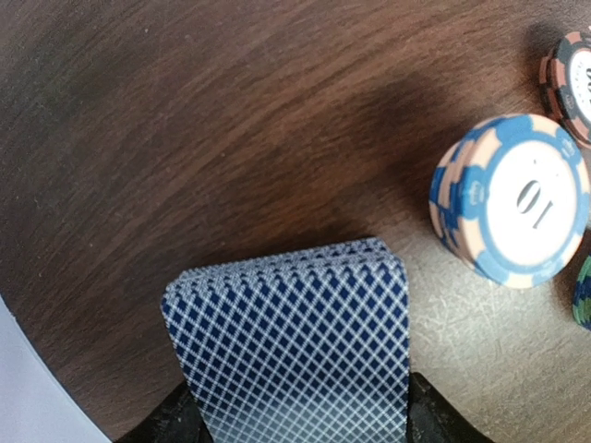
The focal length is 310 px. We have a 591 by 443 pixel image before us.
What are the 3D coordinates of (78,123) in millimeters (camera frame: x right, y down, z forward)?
(-75, -36, 80)

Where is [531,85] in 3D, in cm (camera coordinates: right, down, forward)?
(7.4, -4.7, 7.5)

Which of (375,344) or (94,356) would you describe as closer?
(375,344)

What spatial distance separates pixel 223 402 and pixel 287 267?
0.041 metres

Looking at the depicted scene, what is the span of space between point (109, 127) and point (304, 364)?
0.293ft

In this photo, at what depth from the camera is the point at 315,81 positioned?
0.255 ft

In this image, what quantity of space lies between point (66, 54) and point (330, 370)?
0.131m

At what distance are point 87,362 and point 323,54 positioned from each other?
141mm

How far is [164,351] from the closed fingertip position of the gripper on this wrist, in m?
0.051

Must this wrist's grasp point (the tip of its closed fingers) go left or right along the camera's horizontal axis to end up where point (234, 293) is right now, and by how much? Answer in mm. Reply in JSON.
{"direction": "left", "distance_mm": 17}

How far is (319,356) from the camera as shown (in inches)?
2.73

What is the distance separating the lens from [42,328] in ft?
0.317

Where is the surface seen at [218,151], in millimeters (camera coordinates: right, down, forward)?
(-24, -22, 82)

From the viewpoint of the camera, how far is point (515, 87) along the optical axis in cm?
7.5

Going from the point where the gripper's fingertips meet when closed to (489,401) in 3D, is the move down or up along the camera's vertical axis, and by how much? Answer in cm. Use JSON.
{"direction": "down", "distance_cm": 1.7}

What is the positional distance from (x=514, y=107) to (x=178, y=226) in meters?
0.110

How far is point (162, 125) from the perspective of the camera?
0.081 meters

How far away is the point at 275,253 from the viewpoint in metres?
0.087

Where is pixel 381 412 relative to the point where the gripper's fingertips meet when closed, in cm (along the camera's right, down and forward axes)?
(2.0, -0.4, -2.1)

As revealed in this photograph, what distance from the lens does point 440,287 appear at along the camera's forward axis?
0.089 meters

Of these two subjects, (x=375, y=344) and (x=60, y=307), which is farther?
(x=60, y=307)

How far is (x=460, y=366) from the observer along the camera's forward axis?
0.095 meters

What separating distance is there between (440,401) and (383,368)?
0.017m

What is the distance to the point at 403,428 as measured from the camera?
73 mm

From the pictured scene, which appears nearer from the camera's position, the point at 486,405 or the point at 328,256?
the point at 328,256
